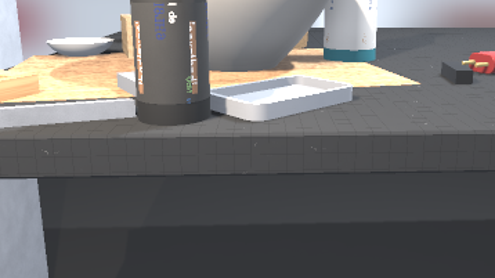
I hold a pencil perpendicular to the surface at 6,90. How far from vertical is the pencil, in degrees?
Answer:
90
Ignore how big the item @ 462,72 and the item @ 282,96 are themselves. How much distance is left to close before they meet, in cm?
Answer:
13.0
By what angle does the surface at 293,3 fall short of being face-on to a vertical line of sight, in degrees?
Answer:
61
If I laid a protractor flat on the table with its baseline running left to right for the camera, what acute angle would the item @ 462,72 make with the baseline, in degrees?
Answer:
82
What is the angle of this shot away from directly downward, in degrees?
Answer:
73
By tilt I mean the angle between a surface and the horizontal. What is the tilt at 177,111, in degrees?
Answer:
90
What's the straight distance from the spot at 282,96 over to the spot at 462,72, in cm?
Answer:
19.2
